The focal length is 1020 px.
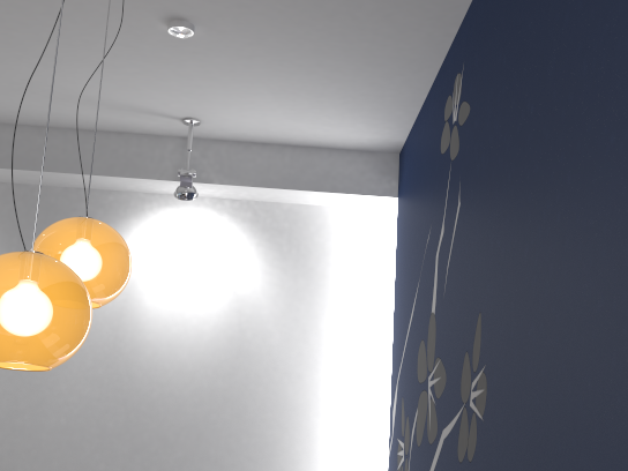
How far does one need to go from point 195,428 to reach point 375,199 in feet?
6.18

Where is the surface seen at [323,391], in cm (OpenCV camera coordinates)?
(6, 101, 659)

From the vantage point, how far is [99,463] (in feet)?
20.9

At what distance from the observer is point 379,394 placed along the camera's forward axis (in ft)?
21.7

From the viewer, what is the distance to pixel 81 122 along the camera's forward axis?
21.3 feet

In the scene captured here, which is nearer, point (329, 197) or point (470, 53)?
point (470, 53)

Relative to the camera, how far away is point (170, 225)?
6.80 m

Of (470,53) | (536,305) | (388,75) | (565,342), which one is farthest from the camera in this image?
(388,75)

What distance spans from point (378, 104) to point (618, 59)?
3.27 m

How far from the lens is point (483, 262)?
4.09 meters

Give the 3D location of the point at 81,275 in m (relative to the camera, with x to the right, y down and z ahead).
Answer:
(-0.79, 0.13, 3.43)

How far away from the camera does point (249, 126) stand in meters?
6.39

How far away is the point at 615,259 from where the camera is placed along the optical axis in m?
2.62

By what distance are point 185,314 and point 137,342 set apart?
35cm

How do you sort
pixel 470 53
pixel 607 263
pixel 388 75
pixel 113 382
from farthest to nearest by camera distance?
pixel 113 382 > pixel 388 75 > pixel 470 53 > pixel 607 263

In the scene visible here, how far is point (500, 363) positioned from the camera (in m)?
3.69

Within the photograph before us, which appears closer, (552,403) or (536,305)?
(552,403)

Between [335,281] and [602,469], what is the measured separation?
4242 mm

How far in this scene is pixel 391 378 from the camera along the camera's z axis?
632 centimetres

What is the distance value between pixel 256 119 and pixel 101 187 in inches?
49.0

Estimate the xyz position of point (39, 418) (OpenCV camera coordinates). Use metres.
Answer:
(-1.73, 1.16, 6.41)

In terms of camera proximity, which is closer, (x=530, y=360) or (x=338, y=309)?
(x=530, y=360)

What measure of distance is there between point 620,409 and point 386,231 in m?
4.43
